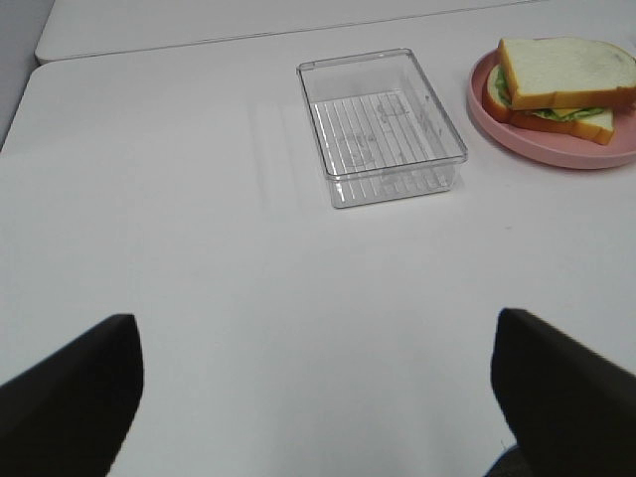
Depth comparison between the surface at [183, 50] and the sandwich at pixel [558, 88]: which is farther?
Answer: the surface at [183, 50]
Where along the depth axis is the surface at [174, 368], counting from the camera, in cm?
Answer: approx. 37.7cm
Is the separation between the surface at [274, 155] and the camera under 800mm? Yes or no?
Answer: yes
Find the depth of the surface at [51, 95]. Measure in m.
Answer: approx. 0.618m
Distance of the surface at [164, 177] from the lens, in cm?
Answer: approx. 51.4cm
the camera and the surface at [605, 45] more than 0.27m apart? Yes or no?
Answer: yes
